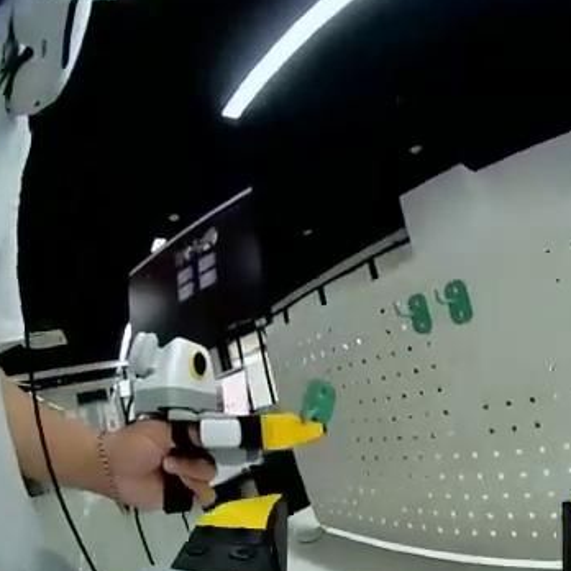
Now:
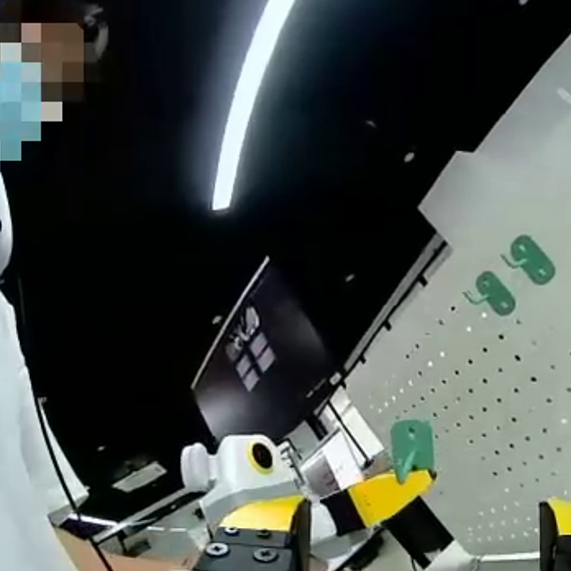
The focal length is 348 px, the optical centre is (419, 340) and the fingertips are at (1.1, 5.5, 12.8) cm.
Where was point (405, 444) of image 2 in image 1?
[314, 399]
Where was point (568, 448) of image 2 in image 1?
[428, 460]
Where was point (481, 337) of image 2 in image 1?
[394, 342]
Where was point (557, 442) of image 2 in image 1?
[421, 450]
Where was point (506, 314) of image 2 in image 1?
[421, 333]
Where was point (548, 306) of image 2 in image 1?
[457, 342]
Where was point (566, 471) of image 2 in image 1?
[421, 478]
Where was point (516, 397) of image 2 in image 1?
[402, 402]
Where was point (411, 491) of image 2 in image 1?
[304, 435]
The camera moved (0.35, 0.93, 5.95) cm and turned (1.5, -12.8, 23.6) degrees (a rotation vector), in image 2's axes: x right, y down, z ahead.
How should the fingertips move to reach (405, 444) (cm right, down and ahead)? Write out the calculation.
Same point in image 1: (314, 399)
Lens distortion: too large to triangulate
Estimated depth ≈ 22.4 cm
Right of the camera ≈ -0.9 cm
Down from the camera ≈ 7.0 cm
From the fingertips = (right, down, depth) - fingertips = (-0.9, 7.0, 22.4) - (1.1, 5.5, 12.8) = (-2.0, 1.5, 9.6) cm
If I closed now, would that point be between the fingertips? no
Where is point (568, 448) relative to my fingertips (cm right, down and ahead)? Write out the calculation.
Same point in image 1: (428, 460)
Lens distortion: too large to triangulate
Estimated depth ≈ 31.4 cm
Right of the camera ≈ 14.9 cm
Down from the camera ≈ 10.9 cm
From the fingertips = (right, down, depth) - fingertips = (14.9, 10.9, 31.4) - (1.1, 5.5, 12.8) = (13.8, 5.4, 18.6) cm
If I closed now, would that point be between the fingertips? no
